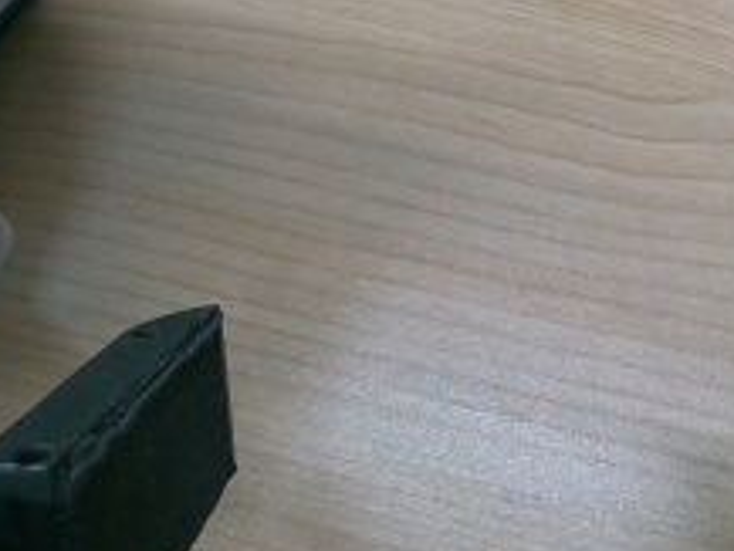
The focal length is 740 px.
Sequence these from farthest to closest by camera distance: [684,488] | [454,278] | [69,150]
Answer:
[69,150] → [454,278] → [684,488]

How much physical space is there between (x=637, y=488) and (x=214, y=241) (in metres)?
0.09

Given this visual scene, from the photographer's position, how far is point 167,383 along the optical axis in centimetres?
7.8

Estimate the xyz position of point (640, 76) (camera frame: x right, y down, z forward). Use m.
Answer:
(0.059, -0.043, 0.152)

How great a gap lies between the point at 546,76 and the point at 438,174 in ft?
0.11

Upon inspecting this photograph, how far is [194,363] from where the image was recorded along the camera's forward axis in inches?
3.30

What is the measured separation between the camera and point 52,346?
0.473 feet

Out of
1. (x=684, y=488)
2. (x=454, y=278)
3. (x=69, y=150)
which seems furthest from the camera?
(x=69, y=150)

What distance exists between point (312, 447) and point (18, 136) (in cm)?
9.5

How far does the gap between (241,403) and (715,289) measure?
8.9 centimetres

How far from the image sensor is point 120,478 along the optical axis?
0.228ft

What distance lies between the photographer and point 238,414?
0.436 feet

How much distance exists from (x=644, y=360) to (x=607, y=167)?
4.1 centimetres

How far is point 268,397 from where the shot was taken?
5.25 inches

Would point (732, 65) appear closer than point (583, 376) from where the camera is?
No

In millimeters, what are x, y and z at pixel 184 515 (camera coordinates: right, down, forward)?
(-19, 26, 81)

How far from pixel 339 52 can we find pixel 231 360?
0.07 meters

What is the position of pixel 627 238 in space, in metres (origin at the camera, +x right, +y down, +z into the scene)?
(0.050, -0.007, 0.136)

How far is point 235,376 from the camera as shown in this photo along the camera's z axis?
0.447 feet

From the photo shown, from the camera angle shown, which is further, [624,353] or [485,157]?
[485,157]

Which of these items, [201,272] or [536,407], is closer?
[536,407]

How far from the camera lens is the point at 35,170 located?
16.2 cm

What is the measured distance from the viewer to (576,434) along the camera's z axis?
122 mm
